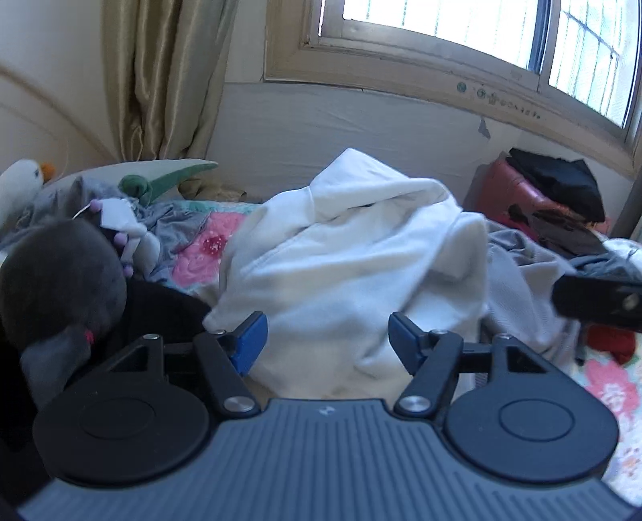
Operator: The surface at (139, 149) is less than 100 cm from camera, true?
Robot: yep
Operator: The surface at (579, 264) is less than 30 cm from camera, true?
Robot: nope
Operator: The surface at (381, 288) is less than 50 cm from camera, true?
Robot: yep
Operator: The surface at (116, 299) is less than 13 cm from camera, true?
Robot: nope
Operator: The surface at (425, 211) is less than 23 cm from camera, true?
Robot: nope
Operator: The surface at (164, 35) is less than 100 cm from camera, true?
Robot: yep
